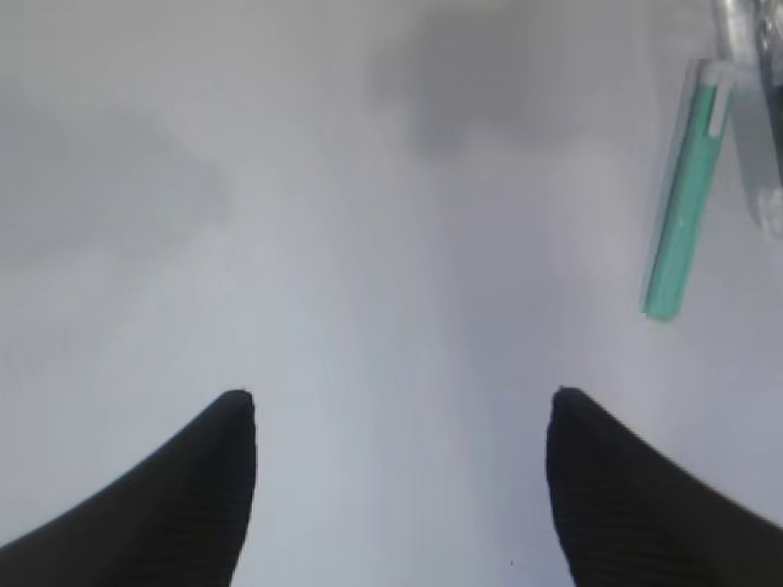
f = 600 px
if the hand moves 30 cm straight ahead, does it still fall short of the green pen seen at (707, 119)
No.
Up or down, and how much, to bring the fingers in line with the green pen in the wrist camera picture in centimetres?
Go 4.2 cm up.
so is the green pen left of the tool tip or what
No.
